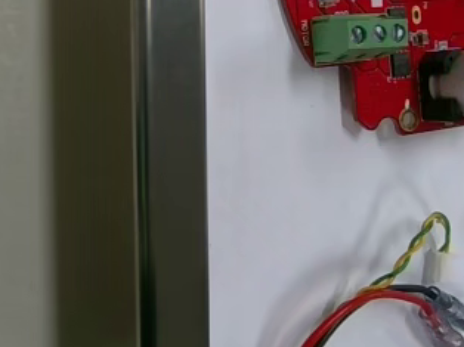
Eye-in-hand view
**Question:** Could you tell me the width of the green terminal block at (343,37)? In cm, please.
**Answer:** About 1.1 cm across.

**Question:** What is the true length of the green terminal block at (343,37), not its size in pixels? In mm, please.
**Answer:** 21 mm, roughly.

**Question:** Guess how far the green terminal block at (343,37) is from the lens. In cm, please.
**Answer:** Approximately 12.9 cm.

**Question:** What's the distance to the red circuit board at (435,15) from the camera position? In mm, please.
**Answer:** Looks like 145 mm.

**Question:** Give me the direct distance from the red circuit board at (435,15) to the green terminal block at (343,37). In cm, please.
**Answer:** Around 3.3 cm.

